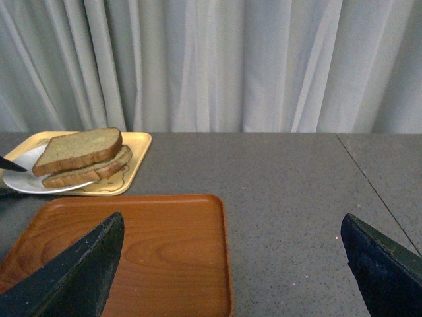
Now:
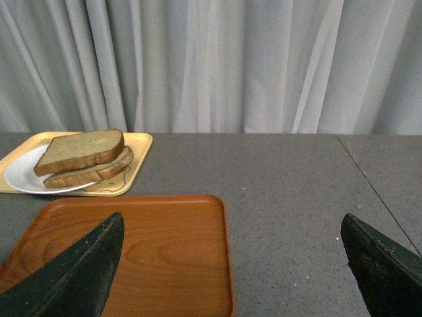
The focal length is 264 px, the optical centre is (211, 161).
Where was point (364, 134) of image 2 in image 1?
[364, 133]
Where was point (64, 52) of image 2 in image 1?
[62, 52]
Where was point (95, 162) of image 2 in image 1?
[93, 161]
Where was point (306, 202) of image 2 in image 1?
[305, 201]
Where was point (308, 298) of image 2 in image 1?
[307, 297]
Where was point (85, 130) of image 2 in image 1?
[84, 129]
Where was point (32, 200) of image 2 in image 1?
[31, 200]
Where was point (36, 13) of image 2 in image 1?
[35, 13]
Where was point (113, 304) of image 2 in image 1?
[111, 304]
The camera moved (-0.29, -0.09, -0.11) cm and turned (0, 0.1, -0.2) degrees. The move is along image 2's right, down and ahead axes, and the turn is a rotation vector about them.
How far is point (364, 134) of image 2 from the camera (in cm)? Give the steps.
Same point in image 1: (364, 133)
Lens distortion: small
Without the rotation = (364, 133) rotated by (0, -0.1, 0.2) degrees = (363, 134)
Parallax in x = 363 - 364 = -1 px, too small to triangulate
Estimated depth ≈ 68.3 cm
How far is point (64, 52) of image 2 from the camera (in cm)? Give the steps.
Same point in image 1: (62, 52)
Lens distortion: small
Without the rotation = (62, 52) rotated by (0, -0.1, 0.2) degrees = (62, 51)
Parallax in x = 62 - 64 = -2 px, too small to triangulate
Estimated depth ≈ 56.4 cm
